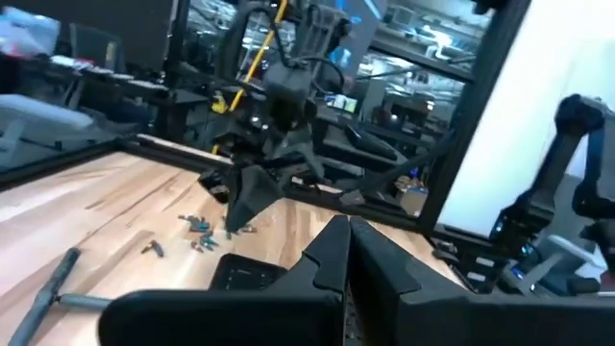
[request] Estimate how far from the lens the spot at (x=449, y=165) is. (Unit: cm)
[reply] 72.4
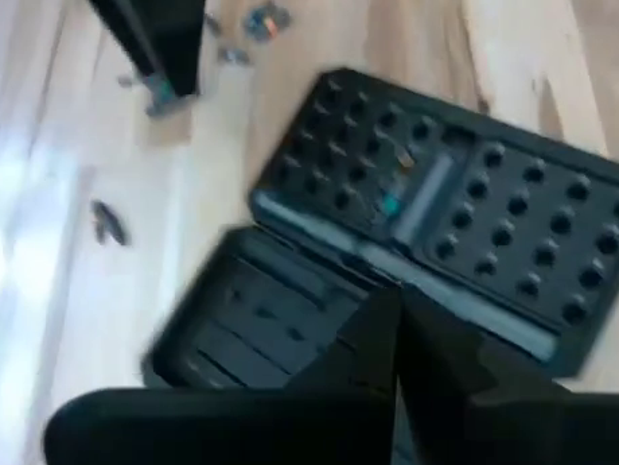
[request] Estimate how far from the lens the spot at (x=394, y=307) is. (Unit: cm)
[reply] 8.7
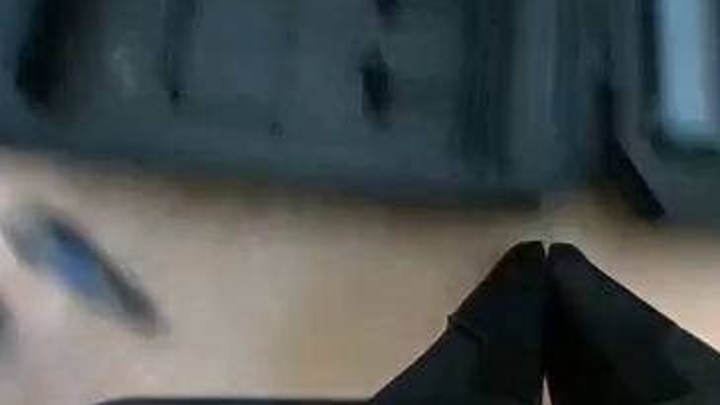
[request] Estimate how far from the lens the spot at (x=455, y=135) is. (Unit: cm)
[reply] 10.3
